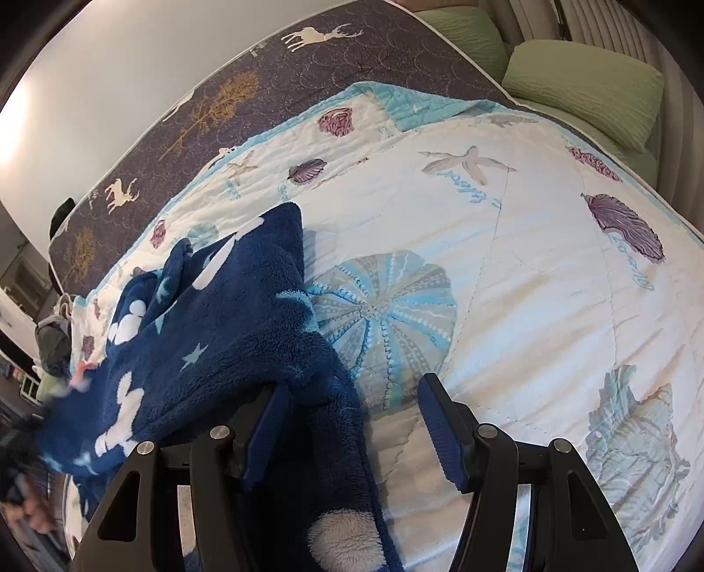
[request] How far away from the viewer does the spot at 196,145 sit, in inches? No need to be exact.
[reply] 25 in.
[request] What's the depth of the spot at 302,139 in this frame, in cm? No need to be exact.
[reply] 54 cm.
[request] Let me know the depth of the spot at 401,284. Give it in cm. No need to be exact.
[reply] 17 cm.
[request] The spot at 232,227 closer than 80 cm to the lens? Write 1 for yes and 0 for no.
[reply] 1
